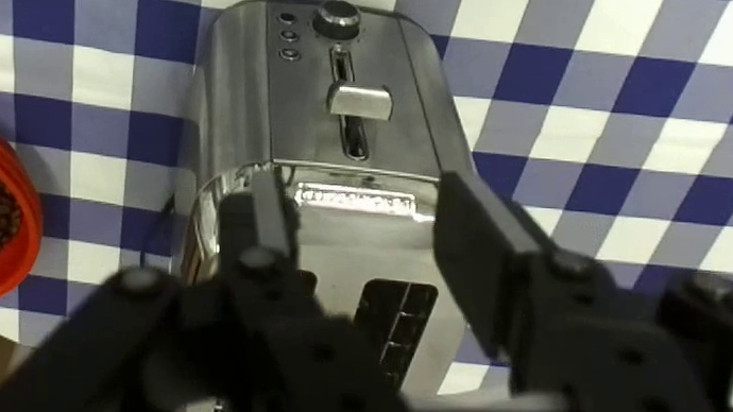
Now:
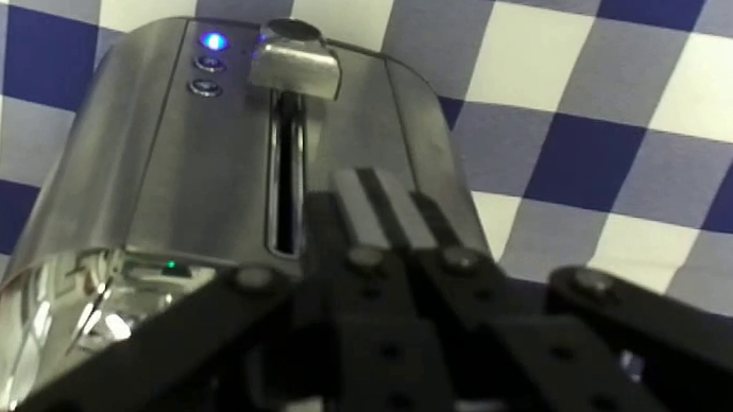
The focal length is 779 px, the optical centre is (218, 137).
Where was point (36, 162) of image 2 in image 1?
[156, 98]
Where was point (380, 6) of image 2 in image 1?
out of view
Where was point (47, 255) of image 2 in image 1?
[222, 169]
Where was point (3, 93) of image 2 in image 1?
[134, 54]
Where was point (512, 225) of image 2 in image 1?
[485, 118]
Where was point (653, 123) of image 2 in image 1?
[578, 46]
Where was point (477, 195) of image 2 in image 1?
[458, 99]
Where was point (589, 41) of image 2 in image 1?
out of view
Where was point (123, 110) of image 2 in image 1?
[243, 75]
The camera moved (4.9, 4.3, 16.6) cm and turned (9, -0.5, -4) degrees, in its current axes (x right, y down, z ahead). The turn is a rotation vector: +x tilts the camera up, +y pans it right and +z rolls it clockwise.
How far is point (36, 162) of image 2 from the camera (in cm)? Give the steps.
Same point in image 1: (156, 98)
Lens distortion: small
Without the rotation = (156, 98) rotated by (-9, 0.5, 4) degrees = (161, 217)
Disparity in x = 161 - 36 = 125 px
Pixels from centre = 161 - 218 = -57 px
Depth = (focal length * move right - pixels from centre * move ahead) / disparity = (779 * 4.9 - (-57) * 16.6) / 125 = (3817.1 - (-946.2)) / 125 = 4763.3 / 125 = 38.1 cm
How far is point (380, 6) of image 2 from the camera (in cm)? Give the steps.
Same point in image 1: out of view, so can't triangulate
Estimated depth ≈ 32.5 cm
